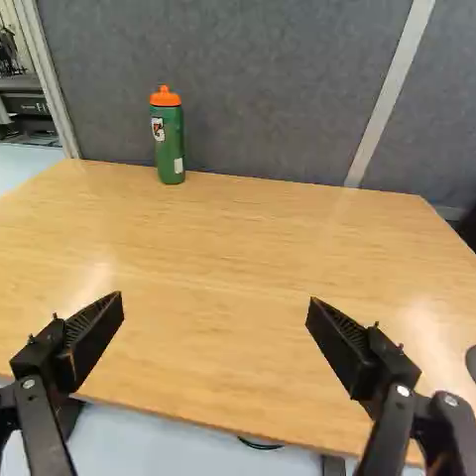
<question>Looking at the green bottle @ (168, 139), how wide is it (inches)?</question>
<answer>Around 2.7 inches, I'd say.</answer>
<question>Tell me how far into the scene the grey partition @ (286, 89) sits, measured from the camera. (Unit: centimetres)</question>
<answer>Close to 56.1 centimetres.</answer>
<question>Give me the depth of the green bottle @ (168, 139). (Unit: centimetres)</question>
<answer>Maybe 55.6 centimetres.</answer>
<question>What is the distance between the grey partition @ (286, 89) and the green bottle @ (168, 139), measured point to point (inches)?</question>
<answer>It's about 12.1 inches.</answer>
